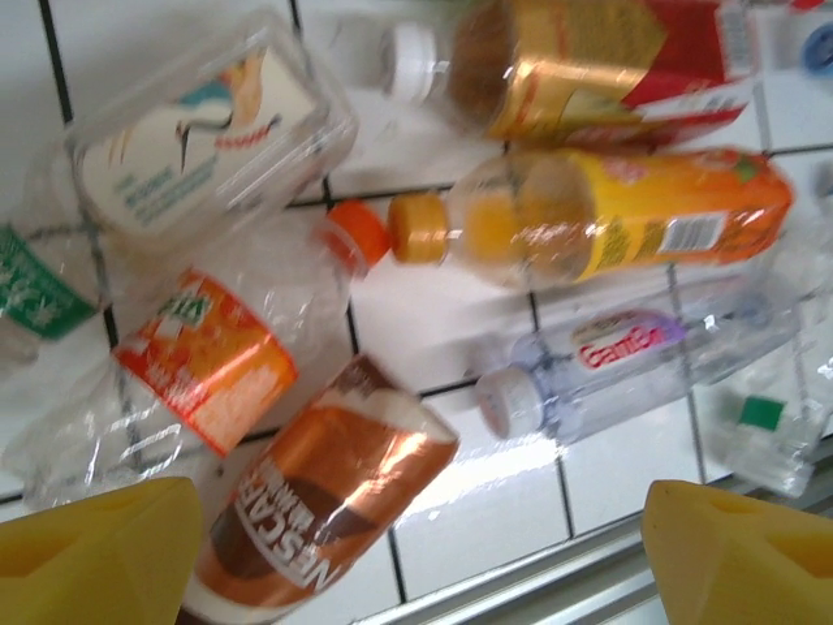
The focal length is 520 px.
Question: For an observer opposite the camera and looking at it, does the copper-coloured bottle located at (326, 501) appear to the left of the crushed orange-labelled bottle located at (195, 373)?
Answer: yes

Question: If the picture were reflected across its vertical centre line, is the crushed orange-labelled bottle located at (195, 373) then to the right or left of the copper-coloured bottle located at (326, 501)?
Answer: right

Question: If you crop this photo a little at a time from the bottom edge, which of the orange juice bottle located at (612, 222) or the copper-coloured bottle located at (326, 501) gets cut off first?
Answer: the copper-coloured bottle

